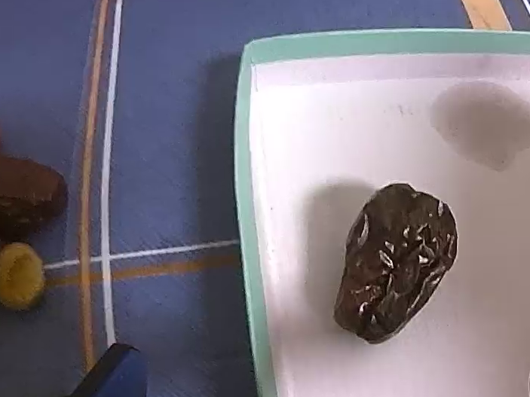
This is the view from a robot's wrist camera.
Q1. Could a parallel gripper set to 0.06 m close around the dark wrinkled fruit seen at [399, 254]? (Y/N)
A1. Y

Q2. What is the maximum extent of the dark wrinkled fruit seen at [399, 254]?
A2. 0.053 m

